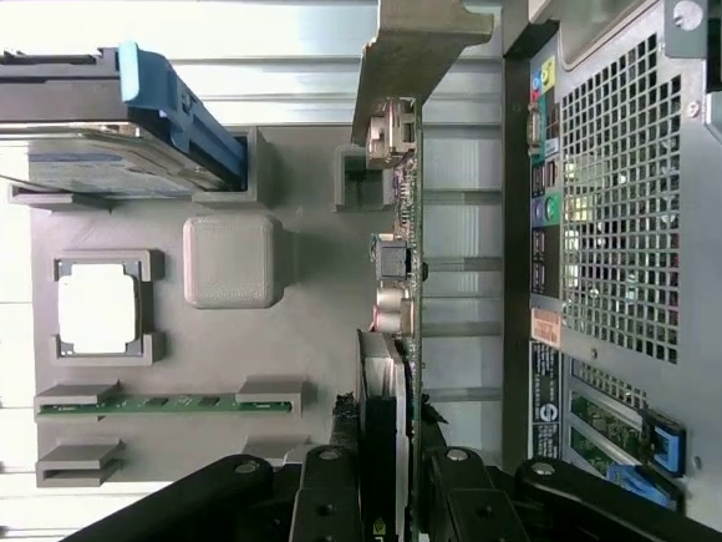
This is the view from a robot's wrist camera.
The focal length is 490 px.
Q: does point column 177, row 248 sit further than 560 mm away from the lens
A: No
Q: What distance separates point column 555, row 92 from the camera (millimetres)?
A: 245 mm.
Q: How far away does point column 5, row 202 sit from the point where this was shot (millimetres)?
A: 290 mm from the camera.
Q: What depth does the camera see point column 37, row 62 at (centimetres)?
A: Looks like 13.6 cm.
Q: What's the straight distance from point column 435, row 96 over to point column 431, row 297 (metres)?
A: roughly 0.121 m
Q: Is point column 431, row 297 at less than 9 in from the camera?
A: No
